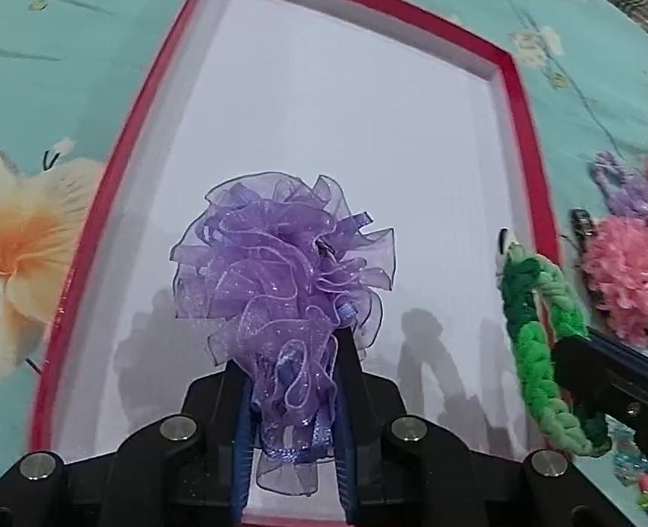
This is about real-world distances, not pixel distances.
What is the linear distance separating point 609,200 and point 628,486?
218mm

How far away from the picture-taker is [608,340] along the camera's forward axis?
151 millimetres

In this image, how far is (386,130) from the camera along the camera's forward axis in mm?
246

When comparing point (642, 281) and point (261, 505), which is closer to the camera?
point (261, 505)

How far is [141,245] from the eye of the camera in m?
0.172

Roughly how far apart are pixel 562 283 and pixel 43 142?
221mm

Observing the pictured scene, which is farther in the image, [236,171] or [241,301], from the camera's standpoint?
[236,171]

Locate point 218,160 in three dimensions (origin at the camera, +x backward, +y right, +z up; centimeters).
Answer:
(-19.9, -4.7, 4.5)

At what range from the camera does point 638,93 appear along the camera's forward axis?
0.377 meters

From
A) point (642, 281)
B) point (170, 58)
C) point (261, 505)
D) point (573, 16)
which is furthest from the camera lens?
point (573, 16)

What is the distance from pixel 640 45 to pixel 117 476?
620mm

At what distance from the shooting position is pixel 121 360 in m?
0.154

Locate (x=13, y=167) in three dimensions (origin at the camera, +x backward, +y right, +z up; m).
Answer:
(-0.163, -0.132, 0.038)

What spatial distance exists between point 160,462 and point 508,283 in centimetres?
13.1

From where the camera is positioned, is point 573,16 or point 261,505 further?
point 573,16

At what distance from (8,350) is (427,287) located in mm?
180

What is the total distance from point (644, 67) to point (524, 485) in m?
0.531

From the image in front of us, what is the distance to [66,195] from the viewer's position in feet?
0.553

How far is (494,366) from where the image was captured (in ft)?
0.701

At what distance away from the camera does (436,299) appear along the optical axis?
215 millimetres

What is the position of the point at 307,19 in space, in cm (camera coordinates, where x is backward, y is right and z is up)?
(-25.9, -0.9, 15.0)

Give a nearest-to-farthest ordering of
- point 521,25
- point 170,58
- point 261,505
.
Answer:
1. point 261,505
2. point 170,58
3. point 521,25

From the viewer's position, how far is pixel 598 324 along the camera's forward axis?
0.260 meters
